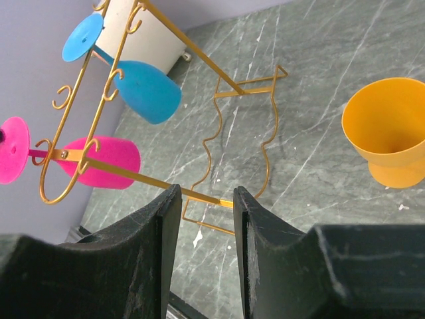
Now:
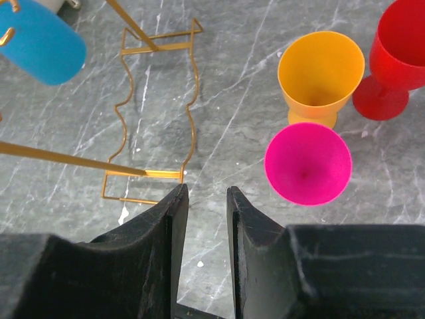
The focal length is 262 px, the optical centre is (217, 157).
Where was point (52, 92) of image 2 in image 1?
[160, 126]
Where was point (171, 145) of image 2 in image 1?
[247, 180]
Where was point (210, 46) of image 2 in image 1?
[294, 89]
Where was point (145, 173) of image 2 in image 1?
[219, 202]
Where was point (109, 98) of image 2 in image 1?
[202, 133]
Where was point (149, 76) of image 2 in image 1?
[236, 116]
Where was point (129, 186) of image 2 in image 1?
[206, 212]
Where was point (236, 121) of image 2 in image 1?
[311, 163]
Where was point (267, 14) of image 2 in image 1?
[354, 58]
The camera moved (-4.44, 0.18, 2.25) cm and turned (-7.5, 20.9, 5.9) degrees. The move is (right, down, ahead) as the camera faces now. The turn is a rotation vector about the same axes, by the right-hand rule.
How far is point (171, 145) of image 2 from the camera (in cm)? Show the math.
Match in image 1: (247, 180)
Lens distortion: small
Without the rotation = (247, 180) rotated by (7.5, -20.9, -5.9) degrees = (150, 147)
Parallax in x = 150 - 171 = -21 px
Pixels from centre = 150 - 217 = -67 px
Depth = (focal length * move right - pixels from centre * move ahead) / parallax = (262 * (-4.44) - (-67) * 2.25) / (-21) = (-1163.28 - (-150.75)) / (-21) = -1012.53 / (-21) = 48.2 cm
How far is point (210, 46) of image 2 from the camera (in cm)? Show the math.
Match in image 1: (294, 89)
Lens distortion: small
Without the rotation = (294, 89) rotated by (7.5, -20.9, -5.9) degrees = (188, 51)
Parallax in x = 188 - 210 = -22 px
Pixels from centre = 188 - 217 = -29 px
Depth = (focal length * move right - pixels from centre * move ahead) / parallax = (262 * (-4.44) - (-29) * 2.25) / (-22) = (-1163.28 - (-65.25)) / (-22) = -1098.03 / (-22) = 49.9 cm
